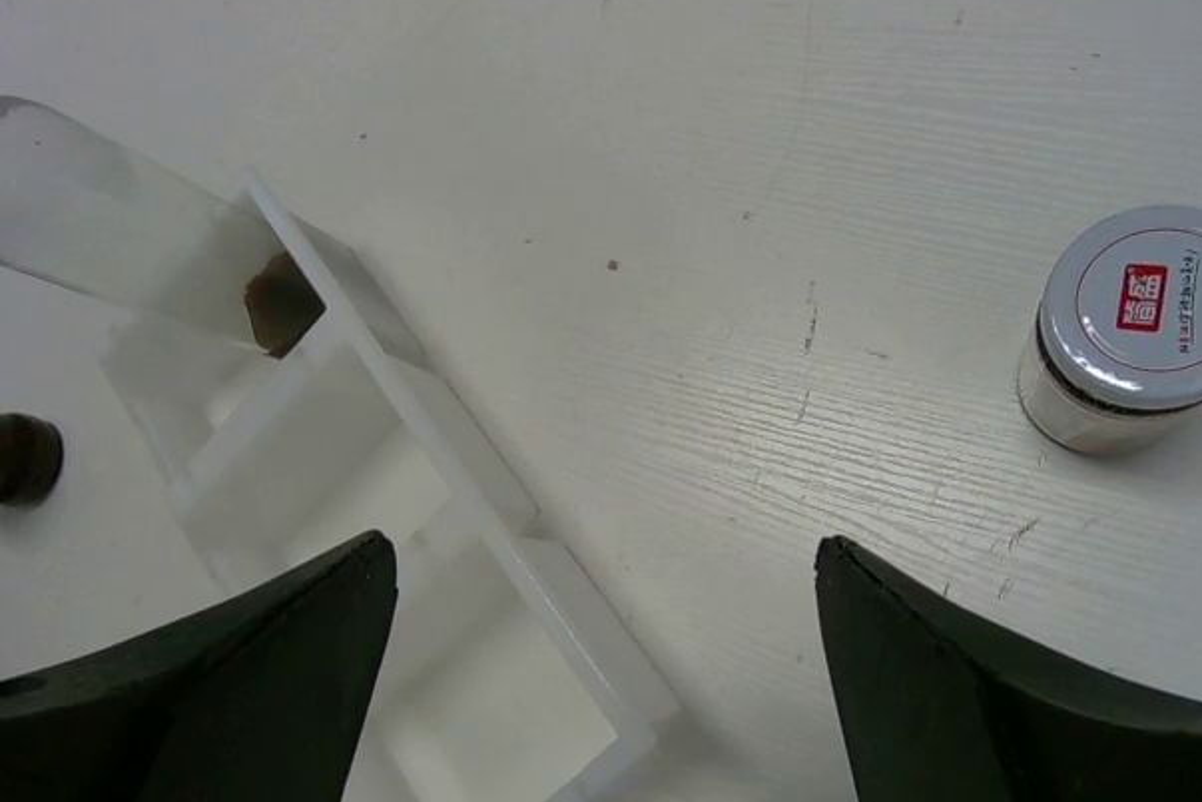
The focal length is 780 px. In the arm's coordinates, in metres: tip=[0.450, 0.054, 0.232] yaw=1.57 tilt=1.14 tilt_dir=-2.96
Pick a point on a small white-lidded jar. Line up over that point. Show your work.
Small white-lidded jar: at (1159, 306)
Going straight down, the gripper lands at: (804, 599)
Offset right in the picture ≈ 0.125 m
Offset up in the picture ≈ 0.080 m
Picture right, in the arm's axes = (cos(yaw), sin(yaw)) = (cos(1.57), sin(1.57)) = (0.001, 1.000)
Picture up, in the arm's axes = (-sin(yaw), cos(yaw)) = (-1.000, 0.001)
Move = offset right * picture right + offset up * picture up = 0.125 * (0.001, 1.000) + 0.080 * (-1.000, 0.001) = (-0.080, 0.125) m
Target = tip + move = (0.450, 0.054) + (-0.080, 0.125) = (0.370, 0.179) m
Length of the move = sqrt((-0.080)^2 + 0.125^2) = 0.148 m
Lined up already (within 0.02 m)? 0.148 >= 0.02, so no
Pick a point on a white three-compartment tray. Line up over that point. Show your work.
White three-compartment tray: at (521, 705)
Going straight down, the gripper lands at: (804, 599)
Offset right in the picture ≈ -0.142 m
Offset up in the picture ≈ -0.050 m
Picture right, in the arm's axes = (cos(yaw), sin(yaw)) = (cos(1.57), sin(1.57)) = (0.001, 1.000)
Picture up, in the arm's axes = (-sin(yaw), cos(yaw)) = (-1.000, 0.001)
Move = offset right * picture right + offset up * picture up = -0.142 * (0.001, 1.000) + (-0.050) * (-1.000, 0.001) = (0.050, -0.142) m
Target = tip + move = (0.450, 0.054) + (0.050, -0.142) = (0.500, -0.088) m
Length of the move = sqrt(0.050^2 + (-0.142)^2) = 0.151 m
Lined up already (within 0.02 m)? 0.151 >= 0.02, so no
